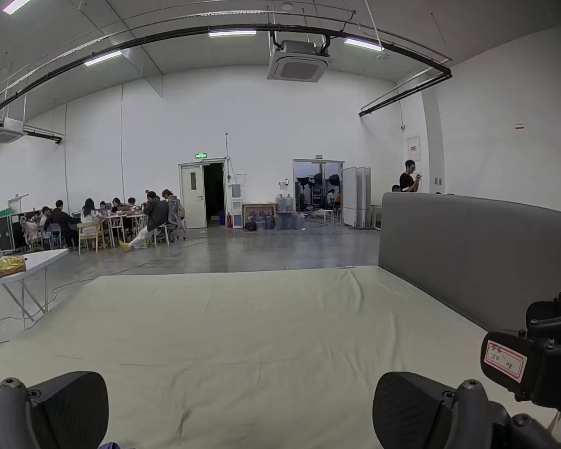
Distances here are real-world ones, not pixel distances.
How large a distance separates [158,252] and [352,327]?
14.167 feet

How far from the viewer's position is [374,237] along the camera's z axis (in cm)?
579.9

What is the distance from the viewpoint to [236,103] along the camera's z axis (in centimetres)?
679.0

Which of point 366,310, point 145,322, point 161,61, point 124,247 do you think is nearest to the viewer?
point 145,322

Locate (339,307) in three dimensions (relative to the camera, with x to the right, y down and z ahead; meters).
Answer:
(0.266, 0.353, 0.976)

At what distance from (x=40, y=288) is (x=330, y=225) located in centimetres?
742.9

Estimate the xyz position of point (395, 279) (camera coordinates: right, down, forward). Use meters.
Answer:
(0.704, 0.306, 1.315)

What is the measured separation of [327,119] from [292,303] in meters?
7.530

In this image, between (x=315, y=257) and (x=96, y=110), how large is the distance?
842.5 centimetres

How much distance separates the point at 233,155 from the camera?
6.974 metres

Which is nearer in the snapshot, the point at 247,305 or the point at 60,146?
the point at 247,305

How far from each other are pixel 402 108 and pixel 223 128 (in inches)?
249.82

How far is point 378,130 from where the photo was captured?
7.620 m

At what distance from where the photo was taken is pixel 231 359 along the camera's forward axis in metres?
0.616

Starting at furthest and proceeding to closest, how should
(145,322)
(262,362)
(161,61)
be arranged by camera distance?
1. (161,61)
2. (145,322)
3. (262,362)

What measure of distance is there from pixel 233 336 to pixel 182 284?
2.064 feet

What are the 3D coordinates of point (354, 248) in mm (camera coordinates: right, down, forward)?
(1539, 457, 4765)

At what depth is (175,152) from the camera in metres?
6.641

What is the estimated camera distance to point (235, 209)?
7019 mm

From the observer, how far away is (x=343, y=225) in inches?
299.74

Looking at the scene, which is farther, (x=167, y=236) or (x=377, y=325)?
(x=167, y=236)

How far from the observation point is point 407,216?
1.281m

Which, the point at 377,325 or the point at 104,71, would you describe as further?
the point at 104,71
